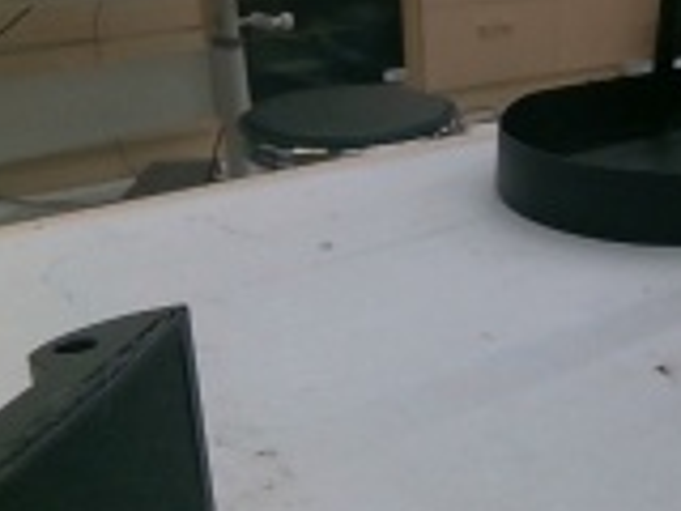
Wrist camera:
[request] The spot at (678, 14) or the spot at (419, 253), farther from camera? Reply in plain English.
[reply] The spot at (678, 14) is further.
[request] The spot at (197, 308) or the spot at (461, 31), farther from camera? Reply in plain English.
[reply] The spot at (461, 31) is further.
[request] The spot at (453, 48) or the spot at (619, 253), farther from camera? Reply in plain English.
[reply] The spot at (453, 48) is further.
[request] In this picture, how far from the camera is the spot at (372, 57)? (in meters) Reply in plain English.
[reply] Estimated at 2.869 m.
[request] What distance separates the spot at (372, 57) from the spot at (197, 308)? (in meters) Reply in plain English.
[reply] Around 2.618 m, point to point.
